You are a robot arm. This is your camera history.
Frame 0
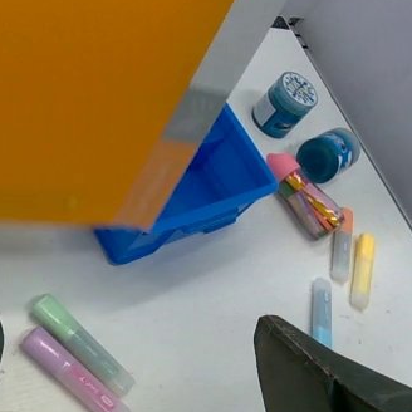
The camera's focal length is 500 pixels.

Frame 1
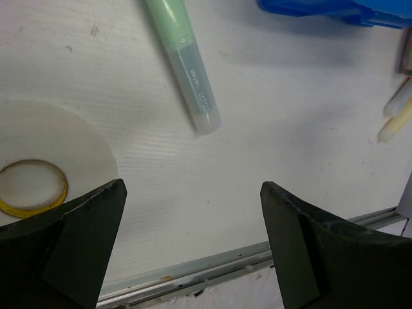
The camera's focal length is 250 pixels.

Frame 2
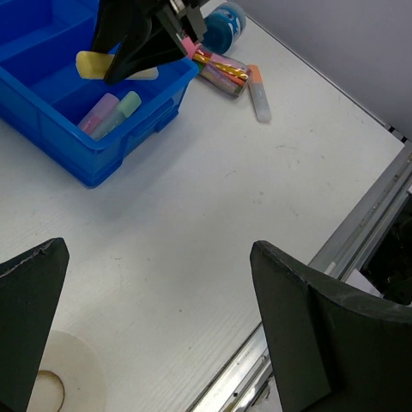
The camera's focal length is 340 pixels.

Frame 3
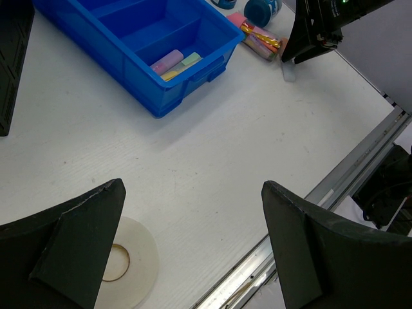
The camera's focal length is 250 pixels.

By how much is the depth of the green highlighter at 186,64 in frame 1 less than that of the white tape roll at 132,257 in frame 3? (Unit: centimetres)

11.8

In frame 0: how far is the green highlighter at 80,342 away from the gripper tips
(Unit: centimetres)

30.7

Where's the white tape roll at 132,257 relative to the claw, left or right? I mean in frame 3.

left

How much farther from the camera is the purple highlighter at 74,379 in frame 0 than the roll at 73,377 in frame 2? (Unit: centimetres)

13.6

